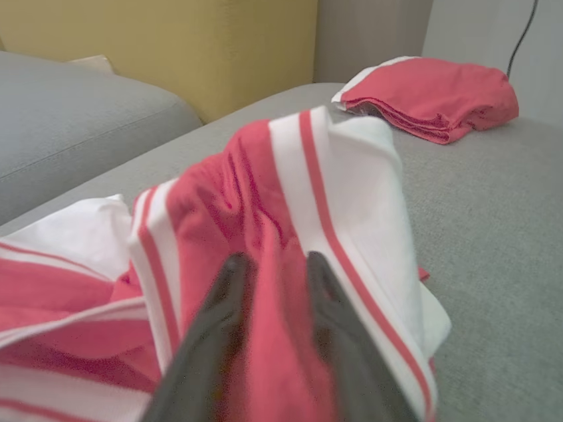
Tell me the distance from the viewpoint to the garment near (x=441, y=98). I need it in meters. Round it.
0.36 meters

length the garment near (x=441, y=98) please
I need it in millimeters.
203 millimeters

